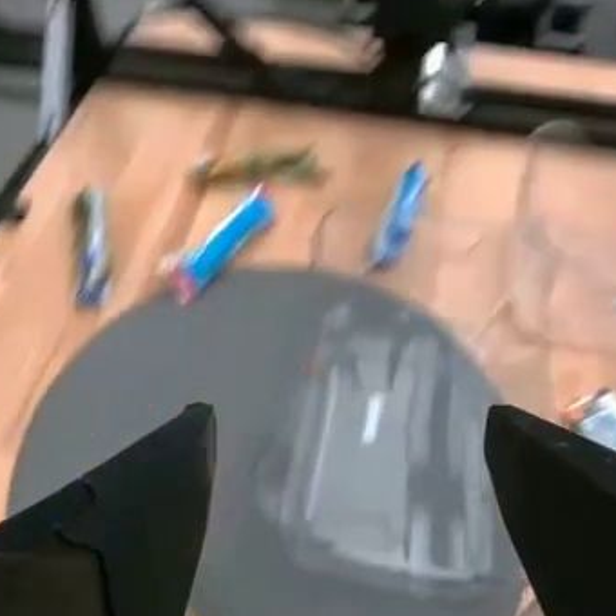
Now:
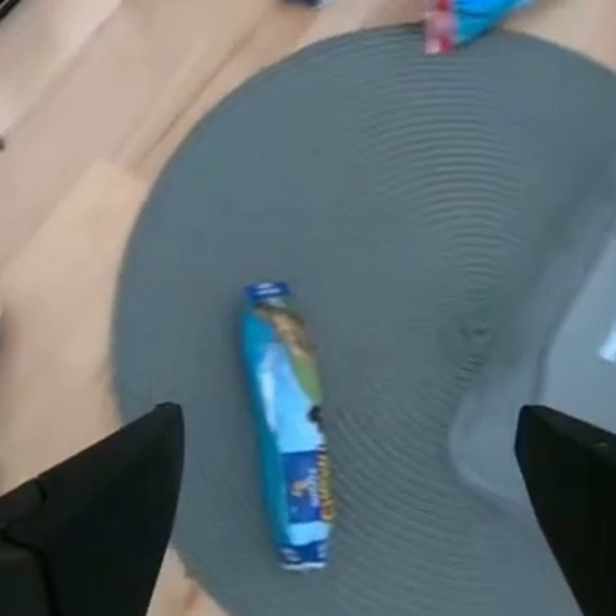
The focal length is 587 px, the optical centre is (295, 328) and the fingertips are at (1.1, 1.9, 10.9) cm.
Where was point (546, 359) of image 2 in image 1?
[317, 461]
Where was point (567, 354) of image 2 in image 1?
[335, 450]
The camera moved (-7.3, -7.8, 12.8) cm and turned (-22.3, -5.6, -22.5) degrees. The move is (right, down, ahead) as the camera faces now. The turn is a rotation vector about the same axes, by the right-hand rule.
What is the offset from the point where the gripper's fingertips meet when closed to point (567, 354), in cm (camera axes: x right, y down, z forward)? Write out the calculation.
In image 1: (335, 450)
Lens distortion: small
Without the rotation = (335, 450) rotated by (22.3, 5.6, 22.5) degrees = (387, 242)
Shift in x = 387 - 567 = -180 px
Pixels from centre = 387 - 295 = 92 px
Depth = (focal length * move right - pixels from centre * move ahead) / shift = (587 * (-7.3) - 92 * 12.8) / (-180) = (-4285.1 - 1177.6) / (-180) = -5462.7 / (-180) = 30.3 cm
Right of the camera = (x - centre x) * depth / focal length = (567 - 295) * 30.3 / 587 = 14.0 cm
Down from the camera = (y - centre y) * depth / focal length = (354 - 328) * 30.3 / 587 = 1.3 cm
Offset = (right, down, depth) - fingertips = (14.0, 1.3, 30.3) - (1.1, 1.9, 10.9) = (12.9, -0.6, 19.4) cm
Would closing now pinch that exact spot? no
